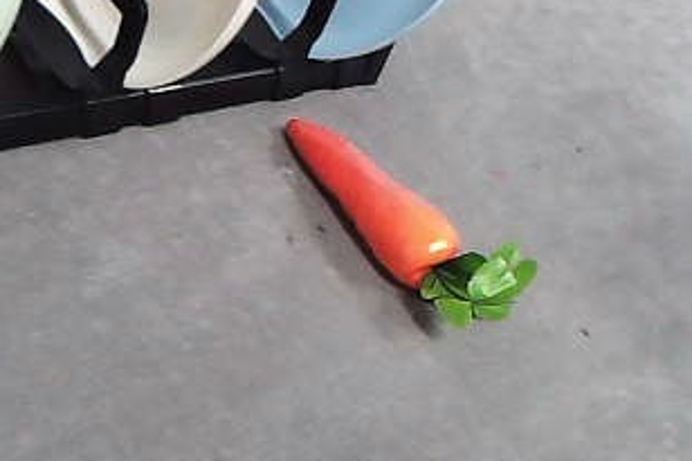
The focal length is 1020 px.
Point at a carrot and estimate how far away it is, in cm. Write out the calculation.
Pixel: (407, 230)
Edge pixels: (313, 174), (511, 303)
Size in the image = sqrt((511 - 313)^2 + (303 - 174)^2) = 236 px
Physical size: about 13.8 cm
Depth = focal length * physical size / size in the image = 1020 * 13.8 / 236 = 59.6 cm
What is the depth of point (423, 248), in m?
0.54
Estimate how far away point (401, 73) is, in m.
0.72
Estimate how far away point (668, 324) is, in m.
0.63
